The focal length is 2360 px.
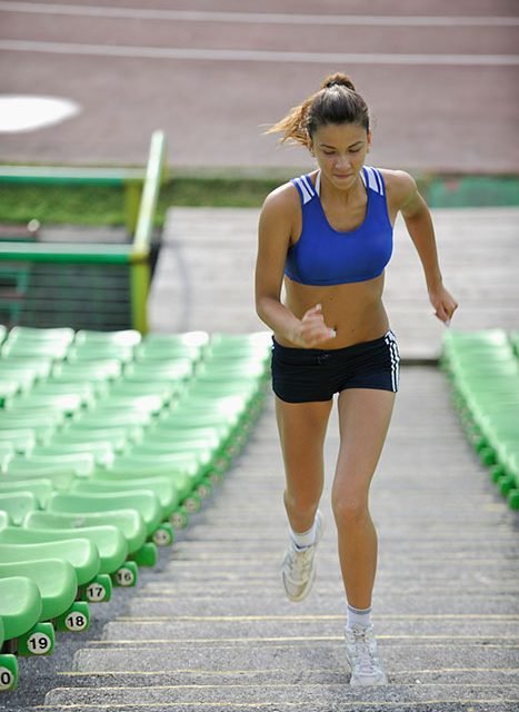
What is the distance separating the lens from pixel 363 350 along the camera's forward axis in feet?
24.6

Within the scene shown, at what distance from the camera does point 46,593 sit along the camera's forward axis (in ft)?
22.2

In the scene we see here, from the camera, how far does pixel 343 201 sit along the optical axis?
7.24m

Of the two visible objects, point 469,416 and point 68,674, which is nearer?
point 68,674

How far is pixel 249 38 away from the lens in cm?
3625

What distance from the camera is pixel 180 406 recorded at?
1591cm

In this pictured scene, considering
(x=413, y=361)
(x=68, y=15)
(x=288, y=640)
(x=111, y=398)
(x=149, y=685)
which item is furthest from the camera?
(x=68, y=15)

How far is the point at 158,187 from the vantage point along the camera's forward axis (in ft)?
79.9

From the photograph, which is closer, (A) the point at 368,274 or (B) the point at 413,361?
(A) the point at 368,274

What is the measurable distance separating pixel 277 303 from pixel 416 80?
26471mm

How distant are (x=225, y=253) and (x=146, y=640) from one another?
54.4ft

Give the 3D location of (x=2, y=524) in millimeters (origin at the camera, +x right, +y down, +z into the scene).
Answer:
(-931, 611, 8555)

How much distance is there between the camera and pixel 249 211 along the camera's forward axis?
26156mm

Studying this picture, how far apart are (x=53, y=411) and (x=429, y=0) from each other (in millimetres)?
25404

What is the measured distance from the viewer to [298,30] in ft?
121

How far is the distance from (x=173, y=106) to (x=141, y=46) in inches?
171

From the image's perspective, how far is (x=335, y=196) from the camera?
23.7ft

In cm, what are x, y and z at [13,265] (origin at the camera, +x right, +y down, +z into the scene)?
(-244, -90, 2339)

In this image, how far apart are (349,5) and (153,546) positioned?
3064 cm

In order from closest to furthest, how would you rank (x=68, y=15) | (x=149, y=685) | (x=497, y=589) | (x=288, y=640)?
(x=149, y=685) → (x=288, y=640) → (x=497, y=589) → (x=68, y=15)

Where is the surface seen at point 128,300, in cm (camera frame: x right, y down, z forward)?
(-127, -53, 2277)

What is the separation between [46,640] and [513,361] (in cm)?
1216
